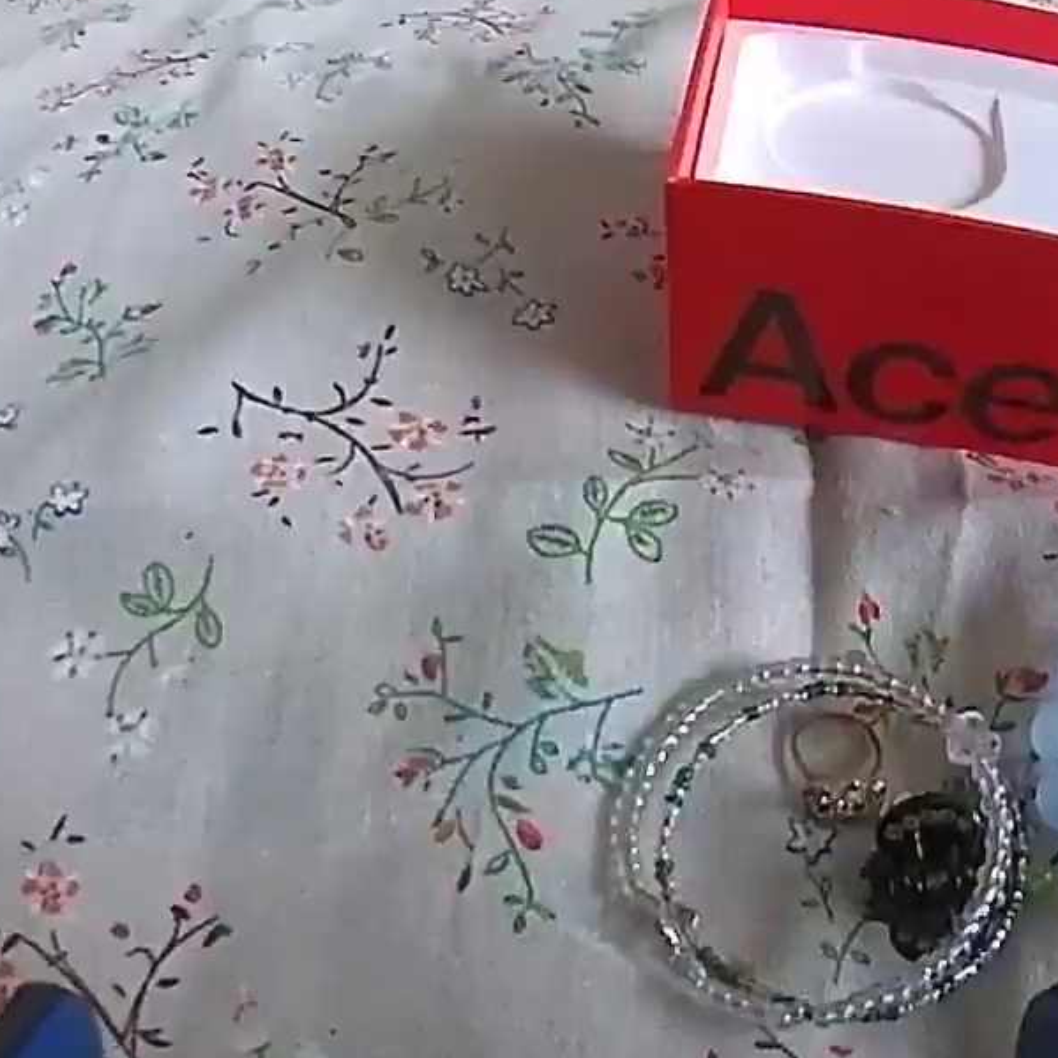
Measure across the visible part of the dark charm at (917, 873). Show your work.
True size: about 2.5 cm
Edge pixels: (890, 942), (951, 789)
Apparent size = sqrt((951 - 890)^2 + (942 - 789)^2) = 165 px
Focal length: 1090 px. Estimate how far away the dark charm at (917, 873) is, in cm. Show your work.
Distance = focal length * true size / apparent size = 1090 * 2.5 / 165 = 16.5 cm
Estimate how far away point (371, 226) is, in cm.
23.6
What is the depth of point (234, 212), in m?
0.25
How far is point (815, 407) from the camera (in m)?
0.20
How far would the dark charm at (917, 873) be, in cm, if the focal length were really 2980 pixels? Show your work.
Distance = focal length * true size / apparent size = 2980 * 2.5 / 165 = 45.2 cm
